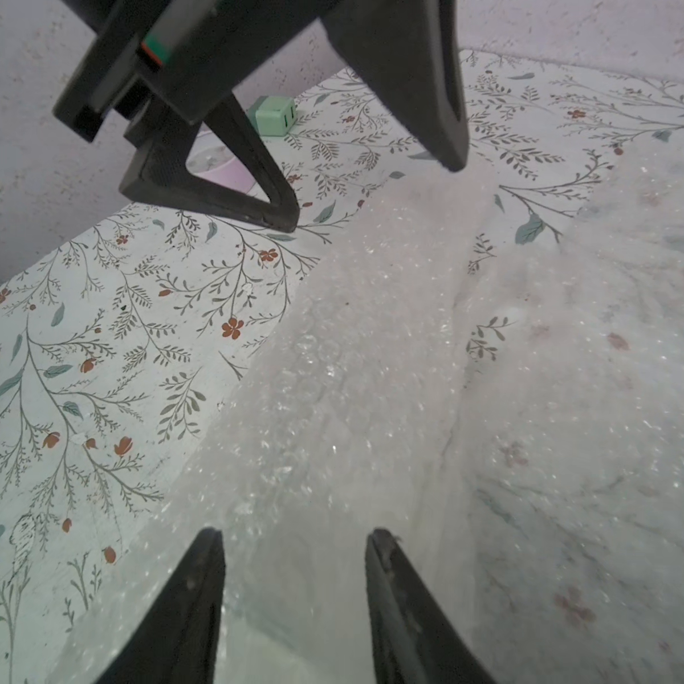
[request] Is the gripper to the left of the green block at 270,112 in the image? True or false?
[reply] false
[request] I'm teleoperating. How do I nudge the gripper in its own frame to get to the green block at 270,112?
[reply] left: 3.0 cm, up: 10.5 cm and forward: 43.0 cm
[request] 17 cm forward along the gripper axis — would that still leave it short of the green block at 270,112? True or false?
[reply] true
